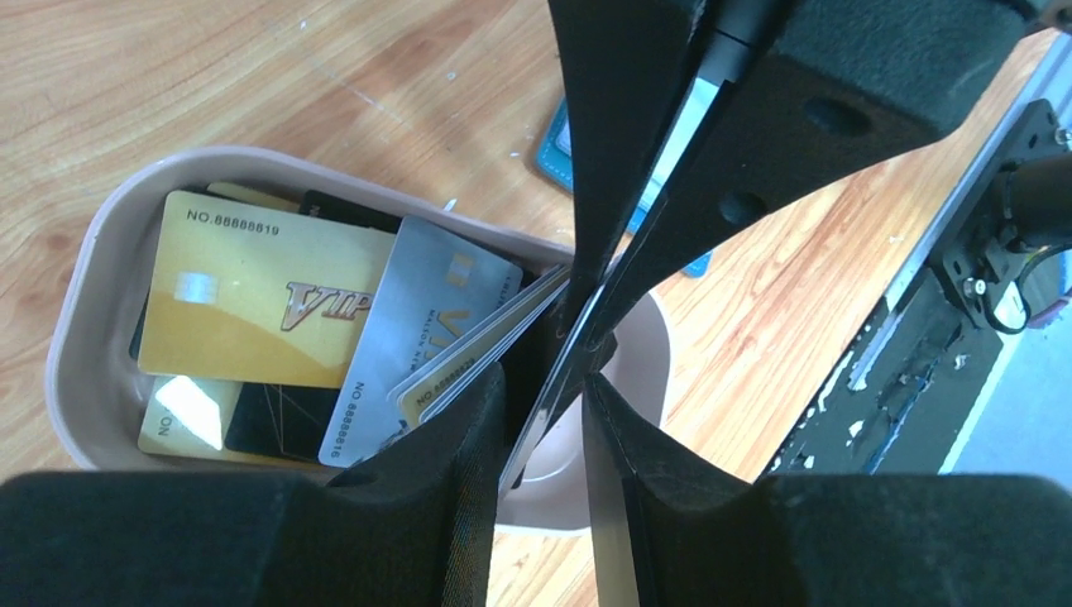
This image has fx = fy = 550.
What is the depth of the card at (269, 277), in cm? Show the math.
Real span ≈ 5.3 cm
Edge pixels: (250, 381), (281, 213)
Apparent span = √((281 - 250)² + (381 - 213)²) = 171 px
Depth = focal length × real span / apparent span = 550 × 5.3 / 171 = 17.0 cm
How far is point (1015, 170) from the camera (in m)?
0.386
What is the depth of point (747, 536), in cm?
3.7
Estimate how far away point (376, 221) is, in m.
0.185
